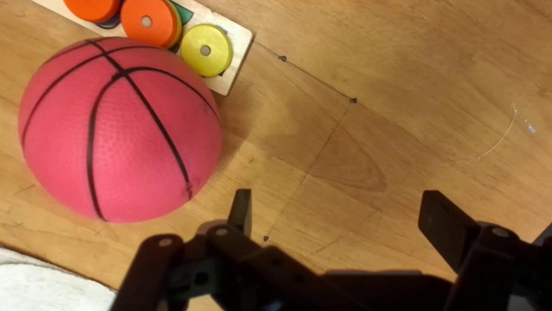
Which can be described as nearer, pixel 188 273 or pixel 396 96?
pixel 188 273

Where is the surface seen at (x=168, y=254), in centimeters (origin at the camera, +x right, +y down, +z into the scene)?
(-3.5, 3.1, 10.1)

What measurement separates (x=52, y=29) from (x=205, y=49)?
0.411ft

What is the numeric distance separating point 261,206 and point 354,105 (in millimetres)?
124

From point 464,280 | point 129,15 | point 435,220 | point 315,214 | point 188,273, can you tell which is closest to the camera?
point 464,280

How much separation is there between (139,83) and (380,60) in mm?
182

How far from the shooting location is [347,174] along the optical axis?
0.285 m

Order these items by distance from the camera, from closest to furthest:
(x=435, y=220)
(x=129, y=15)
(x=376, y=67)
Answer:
(x=435, y=220)
(x=129, y=15)
(x=376, y=67)

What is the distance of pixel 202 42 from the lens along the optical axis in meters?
0.228

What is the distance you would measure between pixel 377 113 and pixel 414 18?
0.076m

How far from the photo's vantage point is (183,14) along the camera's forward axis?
231 millimetres

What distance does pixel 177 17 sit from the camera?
22.0 centimetres

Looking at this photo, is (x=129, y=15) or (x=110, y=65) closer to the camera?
(x=110, y=65)

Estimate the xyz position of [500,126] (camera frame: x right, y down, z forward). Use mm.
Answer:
(189, -26, 269)

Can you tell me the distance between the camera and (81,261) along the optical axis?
12.46 inches

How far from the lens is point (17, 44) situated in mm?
250

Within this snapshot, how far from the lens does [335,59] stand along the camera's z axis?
9.91 inches

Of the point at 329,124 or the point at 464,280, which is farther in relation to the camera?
the point at 329,124

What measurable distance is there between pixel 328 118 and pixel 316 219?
0.097 meters

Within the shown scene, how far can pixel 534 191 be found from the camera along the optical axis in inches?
11.39

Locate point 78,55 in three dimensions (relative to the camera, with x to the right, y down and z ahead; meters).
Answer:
(-0.102, -0.052, 0.162)

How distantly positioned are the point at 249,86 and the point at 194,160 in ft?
0.328

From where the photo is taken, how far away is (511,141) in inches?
10.76
